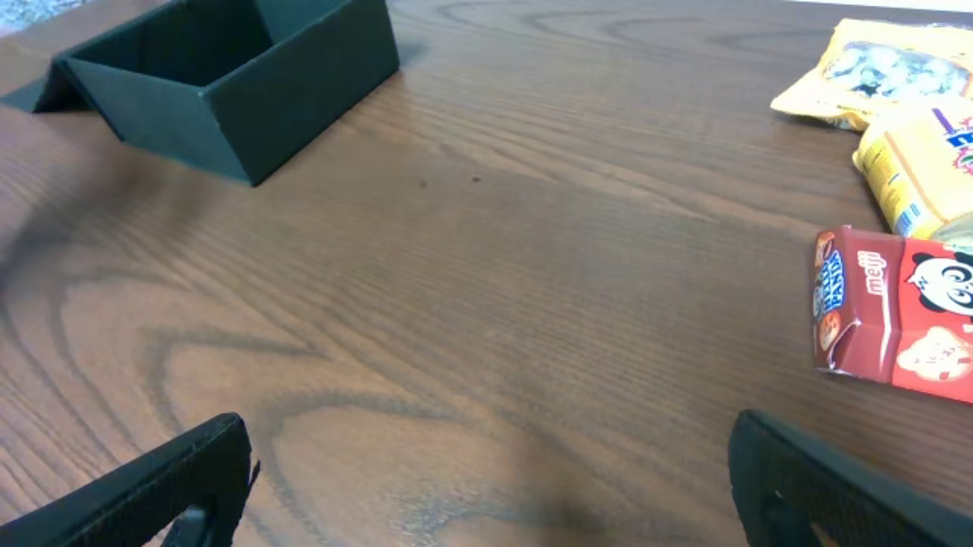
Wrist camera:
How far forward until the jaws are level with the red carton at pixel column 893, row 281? about 0.115 m
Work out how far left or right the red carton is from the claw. right by 0.172 m
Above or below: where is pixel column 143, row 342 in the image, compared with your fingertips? above
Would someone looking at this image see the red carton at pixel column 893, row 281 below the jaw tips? no
